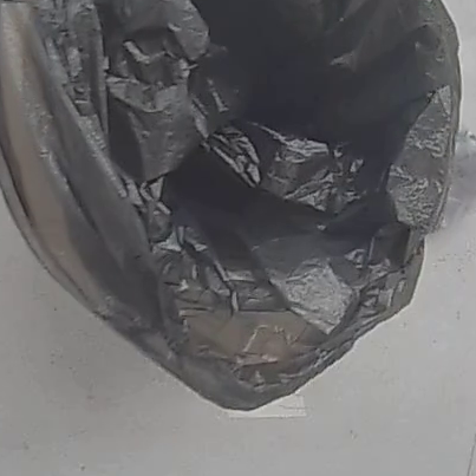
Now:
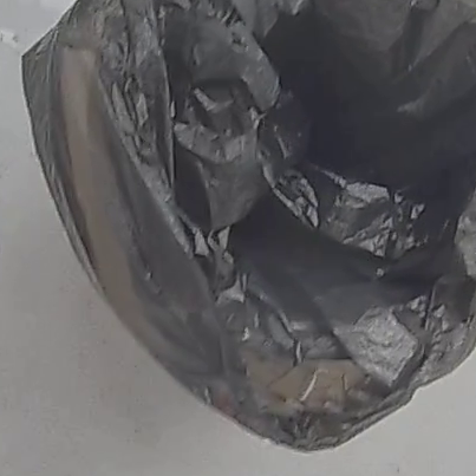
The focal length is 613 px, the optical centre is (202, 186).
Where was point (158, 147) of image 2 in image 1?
[92, 98]
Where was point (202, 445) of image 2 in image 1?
[155, 411]
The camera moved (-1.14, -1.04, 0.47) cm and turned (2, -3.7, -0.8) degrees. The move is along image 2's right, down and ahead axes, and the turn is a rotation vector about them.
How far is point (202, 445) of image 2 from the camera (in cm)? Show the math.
Match in image 1: (155, 411)
Lens distortion: too large to triangulate
Depth by eye ≈ 51.9 cm
